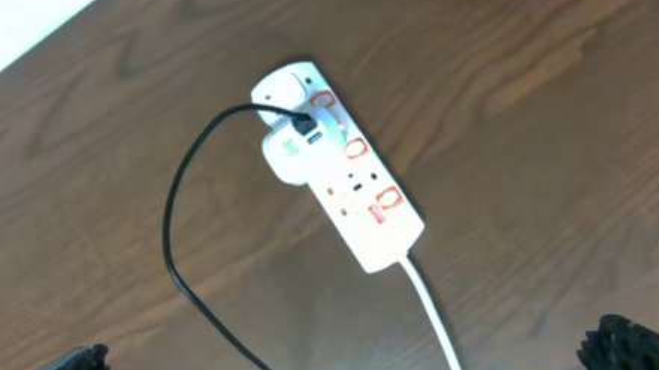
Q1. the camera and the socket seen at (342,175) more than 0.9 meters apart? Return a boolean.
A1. False

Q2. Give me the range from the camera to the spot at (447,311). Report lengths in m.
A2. 0.424 meters, roughly.

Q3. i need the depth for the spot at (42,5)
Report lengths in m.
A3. 0.510 meters, roughly.

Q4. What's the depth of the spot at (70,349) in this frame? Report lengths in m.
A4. 0.491 meters from the camera.

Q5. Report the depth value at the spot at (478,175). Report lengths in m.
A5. I'd say 0.435 meters.

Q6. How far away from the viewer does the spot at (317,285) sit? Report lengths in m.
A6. 0.449 meters from the camera.

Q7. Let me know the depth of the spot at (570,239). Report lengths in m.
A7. The camera is 0.412 meters from the spot at (570,239).

